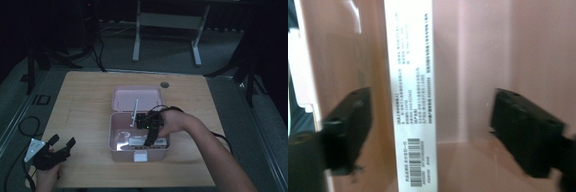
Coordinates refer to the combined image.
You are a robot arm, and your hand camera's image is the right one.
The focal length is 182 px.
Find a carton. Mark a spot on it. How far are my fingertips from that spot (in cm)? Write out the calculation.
Where the fingertips would meet: pixel (428, 105), depth ≈ 11.2 cm
Carton: pixel (415, 87), depth ≈ 11.6 cm
Ahead = object depth - fingertip depth = 11.6 - 11.2 = 0.4 cm
Right of the fingertips ≈ -0.8 cm
Down from the fingertips ≈ -1.1 cm
Distance = √(ahead² + right² + down²) = √(0.4² + (-0.8)² + (-1.1)²) = 1.4 cm
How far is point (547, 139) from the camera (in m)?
0.067
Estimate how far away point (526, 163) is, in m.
0.074
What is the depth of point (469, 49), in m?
0.195
